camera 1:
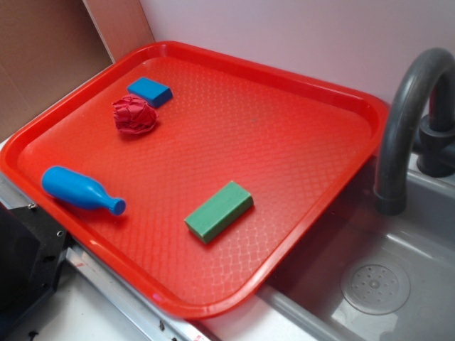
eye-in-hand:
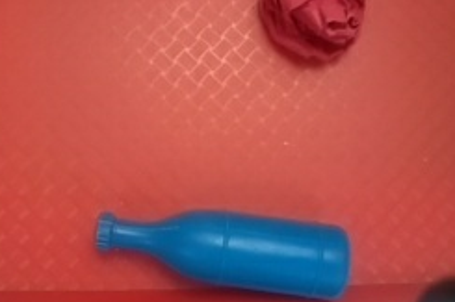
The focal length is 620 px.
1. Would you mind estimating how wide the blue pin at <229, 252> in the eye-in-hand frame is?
Around 1.3 inches, I'd say.
